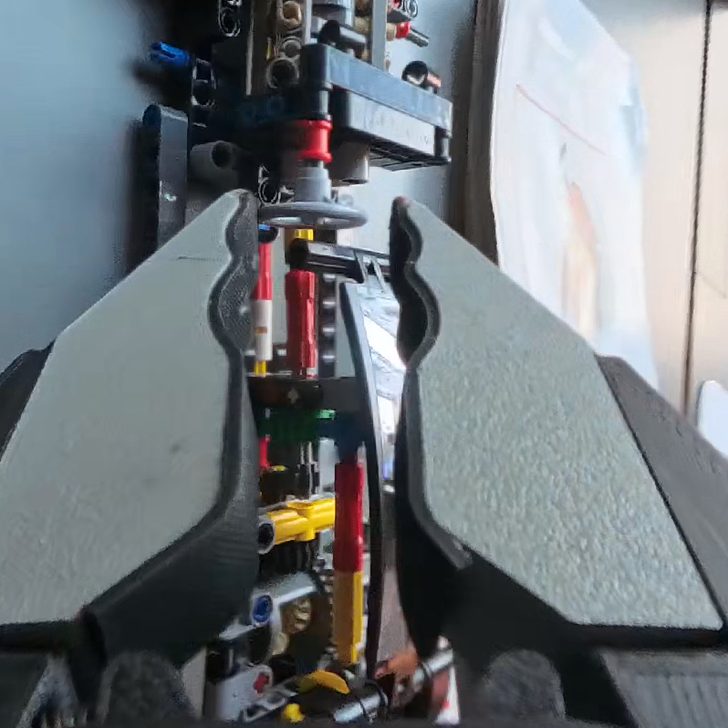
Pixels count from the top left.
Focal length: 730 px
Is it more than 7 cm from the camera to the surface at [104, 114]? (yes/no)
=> Yes
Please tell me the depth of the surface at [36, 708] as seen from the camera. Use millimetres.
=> It's 61 mm away.
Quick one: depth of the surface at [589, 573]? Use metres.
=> Roughly 0.072 m from the viewpoint.
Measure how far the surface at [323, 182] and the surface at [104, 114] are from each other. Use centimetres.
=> About 5.2 cm, straight-line.
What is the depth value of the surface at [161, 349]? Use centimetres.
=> Approximately 9.4 cm.
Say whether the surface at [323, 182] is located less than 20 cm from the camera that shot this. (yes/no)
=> Yes
